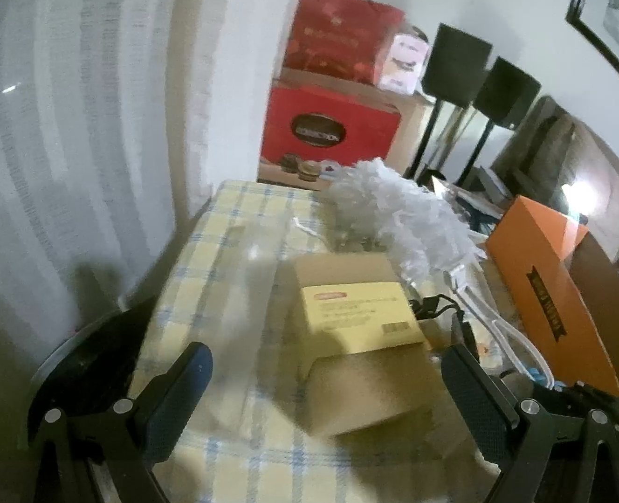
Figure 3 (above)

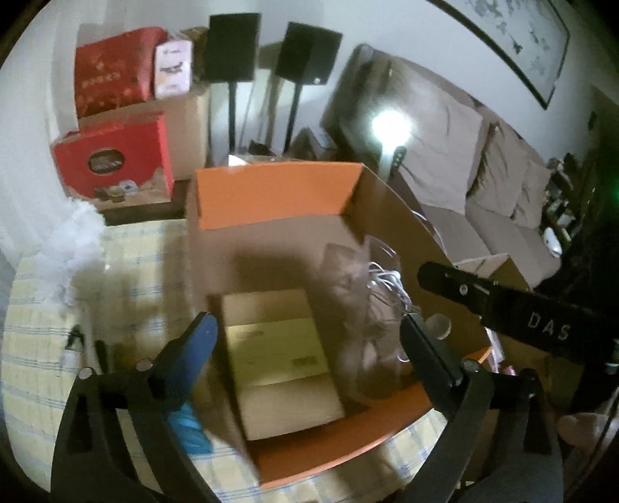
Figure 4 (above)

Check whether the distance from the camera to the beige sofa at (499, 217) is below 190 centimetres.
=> yes
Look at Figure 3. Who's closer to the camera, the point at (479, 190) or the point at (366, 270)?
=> the point at (366, 270)
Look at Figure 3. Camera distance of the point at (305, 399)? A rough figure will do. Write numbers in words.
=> eighteen centimetres
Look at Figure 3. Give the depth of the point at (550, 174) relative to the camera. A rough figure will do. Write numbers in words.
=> seventy-four centimetres
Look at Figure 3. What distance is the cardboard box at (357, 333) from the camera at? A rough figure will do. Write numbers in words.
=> sixteen centimetres
